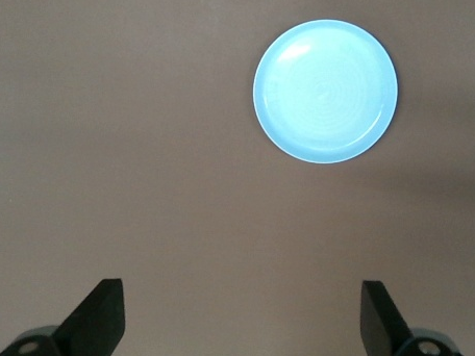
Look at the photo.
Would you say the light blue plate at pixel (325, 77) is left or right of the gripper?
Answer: right
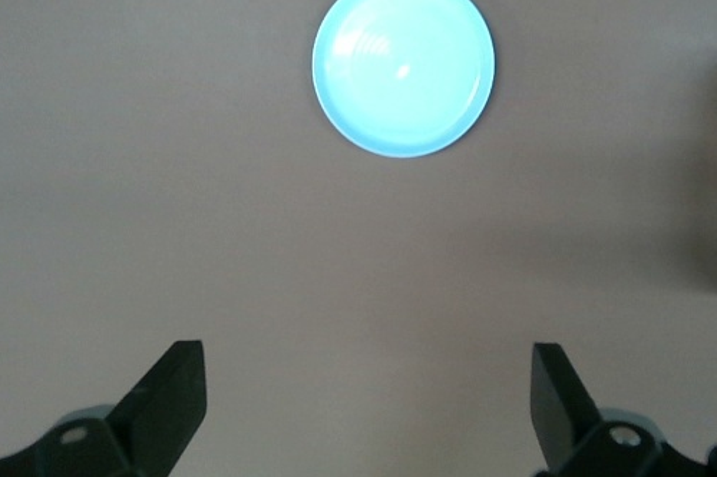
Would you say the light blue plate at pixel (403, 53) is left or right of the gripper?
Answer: right
